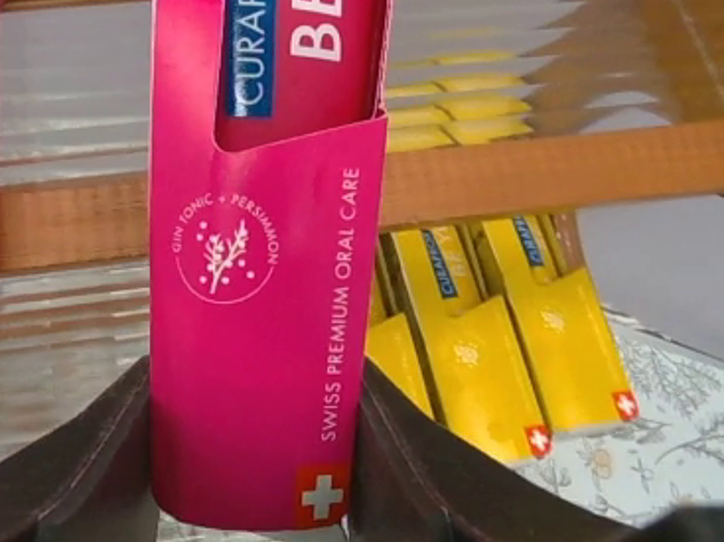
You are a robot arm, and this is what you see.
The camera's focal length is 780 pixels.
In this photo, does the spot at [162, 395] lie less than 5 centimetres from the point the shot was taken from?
nope

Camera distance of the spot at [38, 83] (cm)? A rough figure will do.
~21 centimetres

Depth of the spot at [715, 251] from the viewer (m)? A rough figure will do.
~0.45 metres

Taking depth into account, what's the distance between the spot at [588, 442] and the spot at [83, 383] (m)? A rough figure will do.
~0.31 metres

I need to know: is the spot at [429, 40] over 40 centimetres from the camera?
nope

